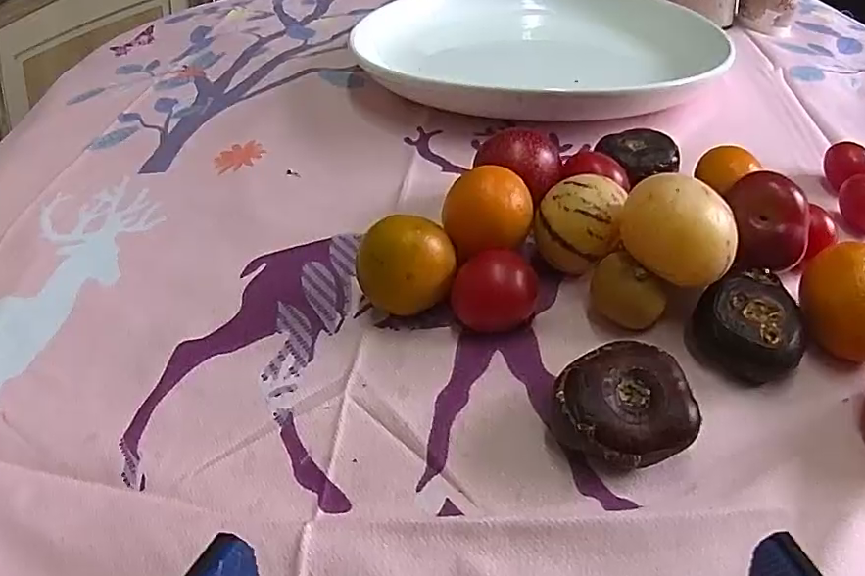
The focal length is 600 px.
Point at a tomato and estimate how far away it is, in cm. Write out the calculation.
Pixel: (497, 282)
Endpoints: (451, 291), (537, 291)
Span in pixels = 537 - 451 = 86 px
Physical span ≈ 3.0 cm
Depth = focal length · physical span / span in pixels = 600 · 3.0 / 86 = 20.9 cm
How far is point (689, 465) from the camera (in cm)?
18.1
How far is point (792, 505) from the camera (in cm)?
16.9
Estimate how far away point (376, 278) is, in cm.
20.9
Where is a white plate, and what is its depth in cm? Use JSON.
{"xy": [491, 48], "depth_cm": 39.1}
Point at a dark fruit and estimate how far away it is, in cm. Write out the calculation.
Pixel: (627, 410)
Endpoints: (558, 440), (685, 376)
Span in pixels = √((685 - 558)² + (440 - 376)²) = 142 px
Physical span ≈ 4.3 cm
Depth = focal length · physical span / span in pixels = 600 · 4.3 / 142 = 18.2 cm
